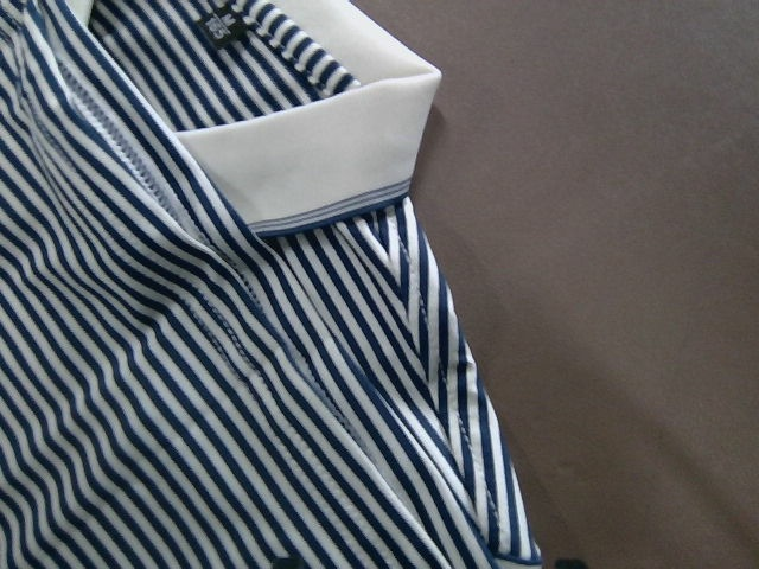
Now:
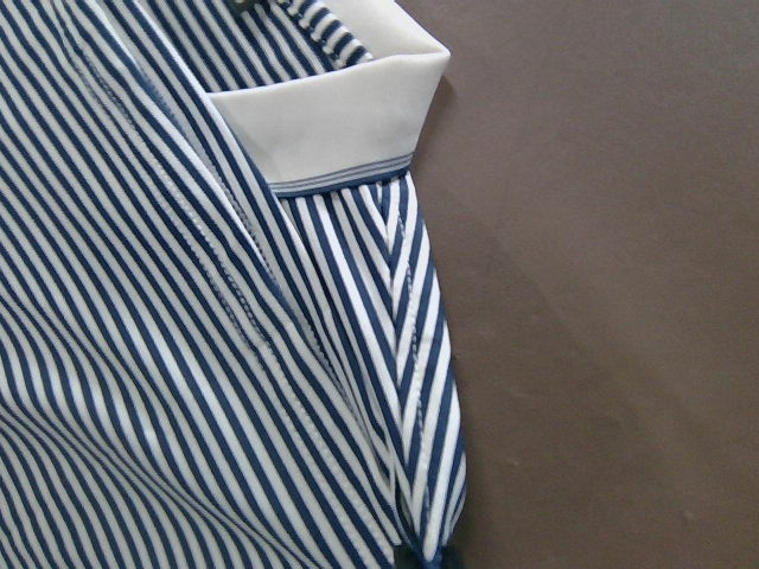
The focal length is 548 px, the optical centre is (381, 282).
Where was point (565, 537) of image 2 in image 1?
out of view
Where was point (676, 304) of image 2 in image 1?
out of view
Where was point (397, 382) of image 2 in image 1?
moved
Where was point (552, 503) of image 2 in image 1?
out of view
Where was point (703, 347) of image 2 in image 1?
out of view
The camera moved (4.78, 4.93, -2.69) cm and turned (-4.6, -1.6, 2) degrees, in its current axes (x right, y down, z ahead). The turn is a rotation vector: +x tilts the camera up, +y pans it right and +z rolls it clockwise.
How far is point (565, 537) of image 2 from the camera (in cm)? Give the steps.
Same point in image 1: out of view, so can't triangulate
Estimated depth ≈ 18.1 cm
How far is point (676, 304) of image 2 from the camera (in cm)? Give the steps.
Same point in image 1: out of view, so can't triangulate
Estimated depth ≈ 18.1 cm
